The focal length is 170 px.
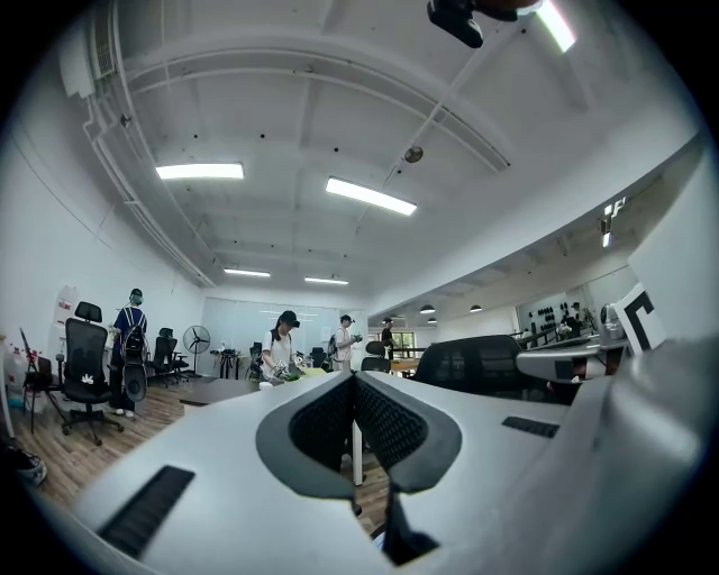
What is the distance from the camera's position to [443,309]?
628.1 centimetres

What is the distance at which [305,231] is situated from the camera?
13.005ft

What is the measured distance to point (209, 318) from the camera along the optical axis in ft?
13.637

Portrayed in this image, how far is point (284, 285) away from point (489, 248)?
557.7 cm

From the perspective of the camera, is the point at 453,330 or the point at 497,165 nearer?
the point at 497,165

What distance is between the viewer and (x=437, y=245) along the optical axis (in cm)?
334.0

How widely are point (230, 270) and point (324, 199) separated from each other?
9.802 feet

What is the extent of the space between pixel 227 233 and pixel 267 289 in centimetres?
217.5

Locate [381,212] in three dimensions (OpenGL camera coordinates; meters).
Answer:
(0.522, 1.601, -3.402)

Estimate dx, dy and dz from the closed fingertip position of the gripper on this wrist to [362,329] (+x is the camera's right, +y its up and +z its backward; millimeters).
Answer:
(189, -1443, -5855)

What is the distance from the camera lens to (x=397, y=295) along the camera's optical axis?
4615 millimetres

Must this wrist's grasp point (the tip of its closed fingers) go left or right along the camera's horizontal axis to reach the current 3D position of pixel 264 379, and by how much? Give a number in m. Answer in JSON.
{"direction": "left", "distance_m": 0.992}

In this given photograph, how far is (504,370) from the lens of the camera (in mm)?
374

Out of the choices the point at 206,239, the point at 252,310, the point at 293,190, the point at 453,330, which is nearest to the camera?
the point at 293,190

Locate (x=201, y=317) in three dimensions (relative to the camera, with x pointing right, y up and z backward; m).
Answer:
(-4.712, -0.892, -4.054)

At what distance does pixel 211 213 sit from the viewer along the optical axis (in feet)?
9.635

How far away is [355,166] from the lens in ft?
7.731

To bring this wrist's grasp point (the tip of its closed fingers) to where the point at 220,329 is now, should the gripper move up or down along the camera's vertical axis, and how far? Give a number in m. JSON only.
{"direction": "down", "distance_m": 1.191}

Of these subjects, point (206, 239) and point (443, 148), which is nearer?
point (443, 148)

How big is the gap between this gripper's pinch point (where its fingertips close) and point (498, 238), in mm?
3073

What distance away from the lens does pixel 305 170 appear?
2.363 m

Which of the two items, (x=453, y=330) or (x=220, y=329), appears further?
(x=453, y=330)

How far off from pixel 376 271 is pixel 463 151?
428.6 centimetres

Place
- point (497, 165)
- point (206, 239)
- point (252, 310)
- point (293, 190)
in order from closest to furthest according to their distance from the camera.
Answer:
point (497, 165) → point (293, 190) → point (206, 239) → point (252, 310)

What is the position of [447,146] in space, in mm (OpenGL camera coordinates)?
(1336, 2086, -1883)

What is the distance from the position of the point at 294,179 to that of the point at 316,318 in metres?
4.158

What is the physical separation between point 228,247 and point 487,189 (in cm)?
620.3
